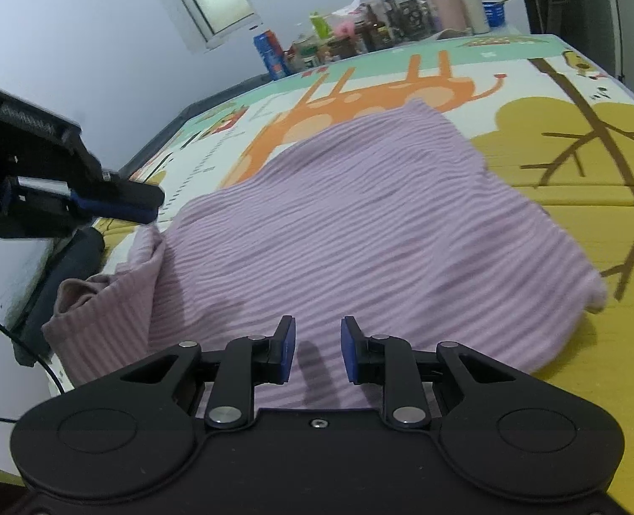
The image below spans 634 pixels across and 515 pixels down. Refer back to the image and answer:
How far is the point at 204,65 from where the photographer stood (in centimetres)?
167.3

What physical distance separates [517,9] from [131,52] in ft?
6.983

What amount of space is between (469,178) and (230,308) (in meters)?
0.192

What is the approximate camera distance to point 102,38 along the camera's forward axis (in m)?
1.178

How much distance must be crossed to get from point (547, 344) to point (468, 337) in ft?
0.129

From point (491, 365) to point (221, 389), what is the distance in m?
0.066

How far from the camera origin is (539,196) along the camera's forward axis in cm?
19.5

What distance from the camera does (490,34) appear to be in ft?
1.773

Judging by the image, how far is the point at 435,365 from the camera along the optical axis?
3.06 inches

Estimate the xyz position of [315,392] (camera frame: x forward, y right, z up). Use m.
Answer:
(0.146, -0.001, -0.067)

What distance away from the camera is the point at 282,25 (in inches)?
51.65

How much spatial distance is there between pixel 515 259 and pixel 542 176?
0.124 metres

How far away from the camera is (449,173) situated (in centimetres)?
21.0

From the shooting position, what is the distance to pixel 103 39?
1.189 meters

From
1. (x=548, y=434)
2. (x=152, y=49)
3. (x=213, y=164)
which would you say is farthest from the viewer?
(x=152, y=49)

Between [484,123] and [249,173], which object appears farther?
[249,173]

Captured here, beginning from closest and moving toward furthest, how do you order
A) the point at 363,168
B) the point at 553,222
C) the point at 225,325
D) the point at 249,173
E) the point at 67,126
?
the point at 67,126 < the point at 553,222 < the point at 225,325 < the point at 363,168 < the point at 249,173

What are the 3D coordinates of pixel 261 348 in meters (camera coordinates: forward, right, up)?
(0.088, -0.016, -0.026)

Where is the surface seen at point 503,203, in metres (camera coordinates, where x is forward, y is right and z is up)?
(0.169, 0.117, 0.033)

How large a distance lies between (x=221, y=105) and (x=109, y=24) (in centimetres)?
134.5

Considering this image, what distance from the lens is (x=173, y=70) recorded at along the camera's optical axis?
168.9 cm

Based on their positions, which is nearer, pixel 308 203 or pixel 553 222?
pixel 553 222
